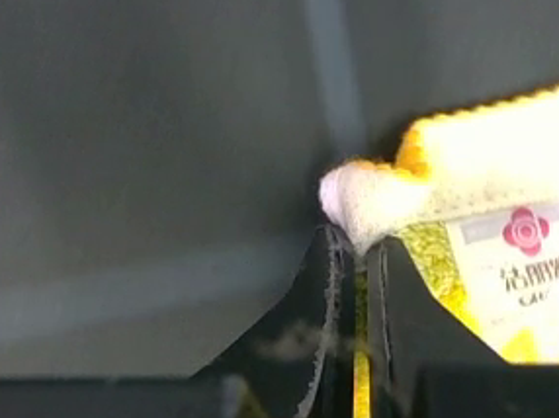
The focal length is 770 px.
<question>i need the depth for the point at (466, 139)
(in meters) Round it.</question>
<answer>0.14</answer>
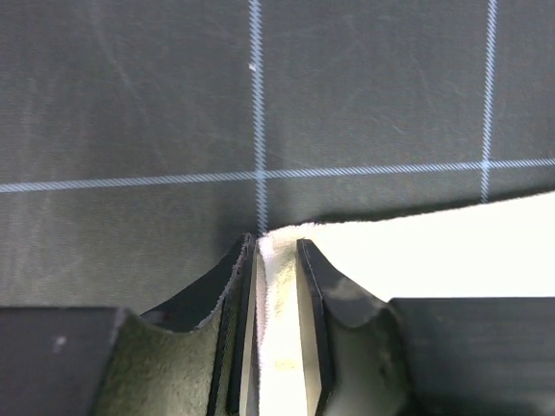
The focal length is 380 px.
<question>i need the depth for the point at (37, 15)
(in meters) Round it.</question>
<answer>0.13</answer>
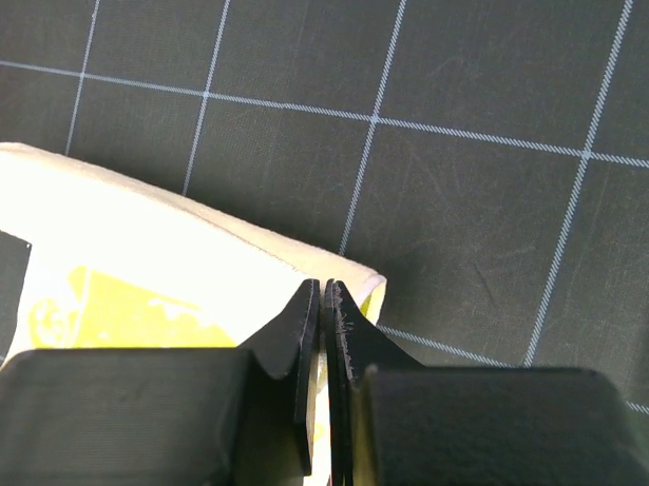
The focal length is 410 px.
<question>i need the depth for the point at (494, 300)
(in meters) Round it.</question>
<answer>0.20</answer>
